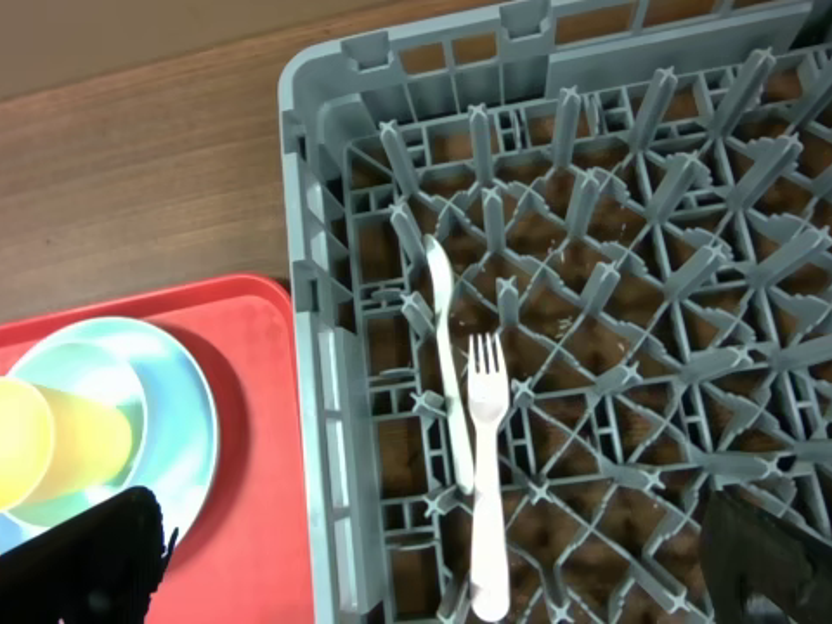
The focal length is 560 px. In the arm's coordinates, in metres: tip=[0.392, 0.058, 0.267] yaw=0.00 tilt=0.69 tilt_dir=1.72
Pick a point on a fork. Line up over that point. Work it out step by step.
Fork: pixel (484, 468)
Where the gripper would land: (482, 474)
Gap right in the image: about 0.002 m
Gap up in the image: about 0.003 m
Image right, in the arm's axes = (cos(yaw), sin(yaw)) = (cos(0.00), sin(0.00)) = (1.000, 0.000)
Image up, in the arm's axes = (-sin(yaw), cos(yaw)) = (0.000, 1.000)
Move = gap right * image right + gap up * image up = 0.002 * (1.000, 0.000) + 0.003 * (0.000, 1.000) = (0.002, 0.003) m
Goal = tip + move = (0.392, 0.058) + (0.002, 0.003) = (0.394, 0.061) m
Length of the move = sqrt(0.002^2 + 0.003^2) = 0.004 m
Lined up before moving (within 0.02 m)? 0.004 < 0.02, so yes
